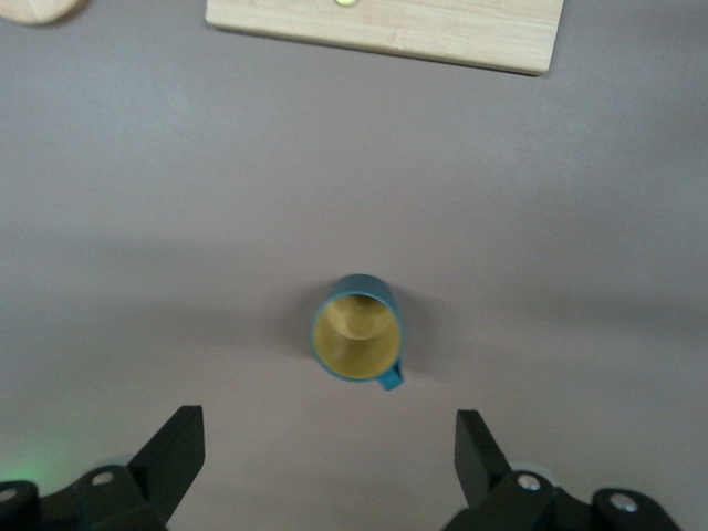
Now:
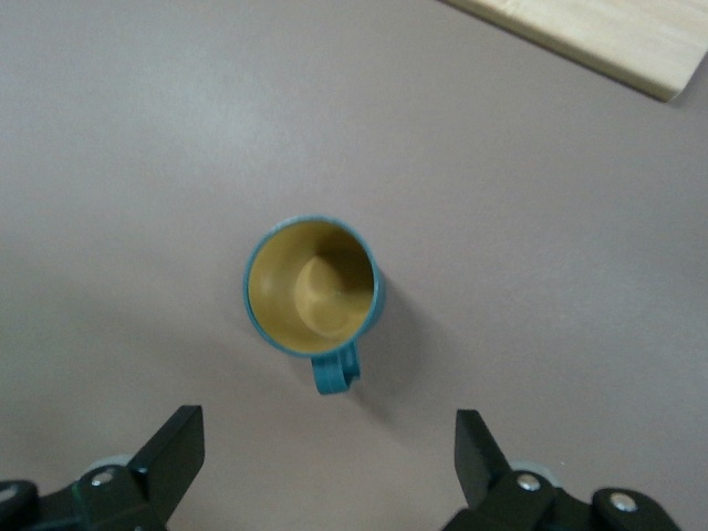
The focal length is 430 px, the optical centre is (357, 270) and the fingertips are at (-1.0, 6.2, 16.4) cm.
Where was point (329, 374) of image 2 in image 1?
[389, 380]
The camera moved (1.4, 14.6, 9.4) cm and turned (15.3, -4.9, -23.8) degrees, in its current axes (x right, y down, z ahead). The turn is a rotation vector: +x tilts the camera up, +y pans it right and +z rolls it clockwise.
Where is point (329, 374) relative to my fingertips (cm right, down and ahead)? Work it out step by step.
Match in image 1: (389, 380)
Lens distortion: small
Without the rotation = (389, 380) rotated by (-15.3, 4.9, 23.8) degrees = (353, 525)
Parallax in y = 525 - 374 = 151 px
Pixels from centre = 525 - 270 = 255 px
Depth = (focal length · move down - pixels from centre · move ahead) / parallax = (430 · 14.6 - 255 · 9.4) / 151 = (6278 - 2397) / 151 = 3881 / 151 = 25.7 cm
Right of the camera = (x - centre x) · depth / focal length = (329 - 357) · 25.7 / 430 = -1.7 cm
Down from the camera = (y - centre y) · depth / focal length = (374 - 270) · 25.7 / 430 = 6.2 cm
From the fingertips = (right, down, depth) - fingertips = (-1.7, 6.2, 25.7) - (-1.0, 6.2, 16.4) = (-0.7, 0.0, 9.3) cm
Between the fingers? no
